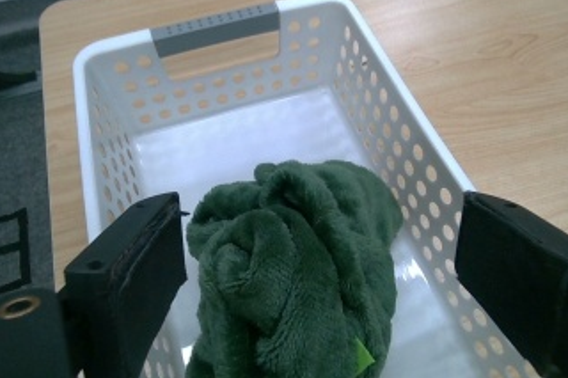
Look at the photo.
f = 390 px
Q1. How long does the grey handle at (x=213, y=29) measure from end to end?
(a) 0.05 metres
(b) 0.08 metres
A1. (b) 0.08 metres

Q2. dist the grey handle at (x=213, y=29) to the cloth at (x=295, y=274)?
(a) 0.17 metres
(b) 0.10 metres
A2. (a) 0.17 metres

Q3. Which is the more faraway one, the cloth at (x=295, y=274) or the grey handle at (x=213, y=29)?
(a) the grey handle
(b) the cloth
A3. (a) the grey handle

